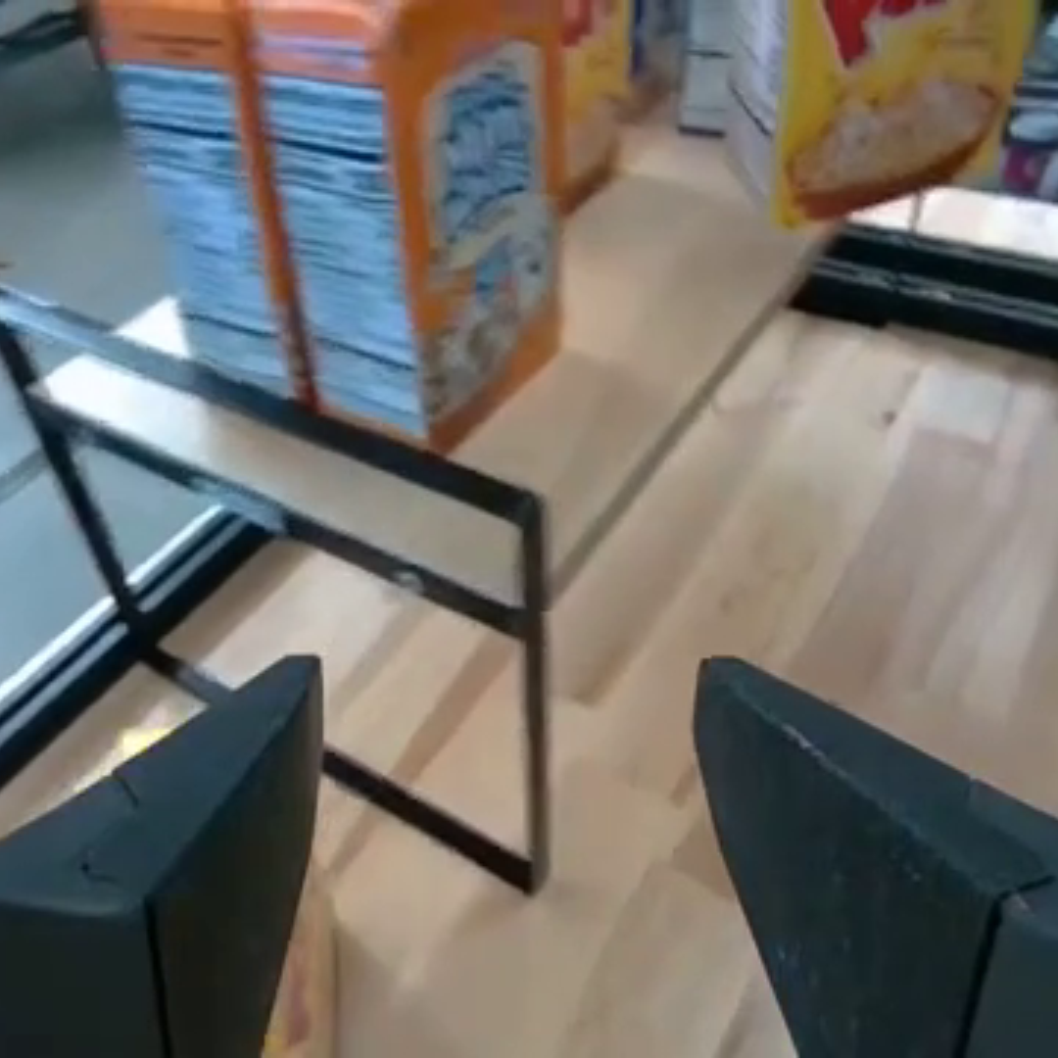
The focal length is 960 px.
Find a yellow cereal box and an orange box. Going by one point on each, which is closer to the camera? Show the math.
Yellow cereal box: at (871, 77), depth ≈ 26.1 cm
Orange box: at (412, 86), depth ≈ 20.9 cm
Compare the depths: 20.9 < 26.1
Answer: orange box
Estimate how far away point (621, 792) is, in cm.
35.6
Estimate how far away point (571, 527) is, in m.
0.250
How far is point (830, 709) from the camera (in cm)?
9.0
